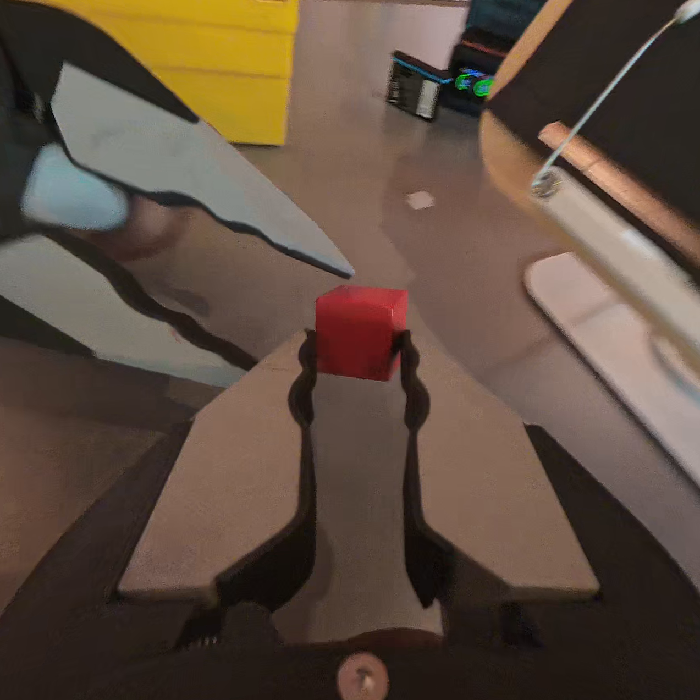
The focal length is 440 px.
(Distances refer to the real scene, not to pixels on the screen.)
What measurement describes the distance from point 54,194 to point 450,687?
18.0 centimetres

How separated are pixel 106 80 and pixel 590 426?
0.257m

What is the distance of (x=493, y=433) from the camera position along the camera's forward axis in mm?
91

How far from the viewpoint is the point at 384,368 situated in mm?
140

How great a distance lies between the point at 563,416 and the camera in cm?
23.9

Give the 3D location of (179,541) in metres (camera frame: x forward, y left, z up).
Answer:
(0.068, 0.027, -0.030)

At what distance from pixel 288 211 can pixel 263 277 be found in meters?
0.129

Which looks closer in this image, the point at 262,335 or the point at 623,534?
the point at 623,534

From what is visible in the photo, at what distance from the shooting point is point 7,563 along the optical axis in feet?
0.525

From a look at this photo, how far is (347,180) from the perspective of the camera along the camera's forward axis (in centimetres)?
34.4

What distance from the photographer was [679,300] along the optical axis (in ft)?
0.534

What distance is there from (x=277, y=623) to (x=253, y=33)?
0.322 m

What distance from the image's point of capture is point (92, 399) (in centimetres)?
20.5

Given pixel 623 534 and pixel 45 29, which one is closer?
pixel 623 534

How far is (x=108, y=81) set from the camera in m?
0.137

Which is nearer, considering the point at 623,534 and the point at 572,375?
the point at 623,534

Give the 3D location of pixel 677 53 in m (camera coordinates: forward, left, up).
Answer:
(0.183, -0.132, 0.118)
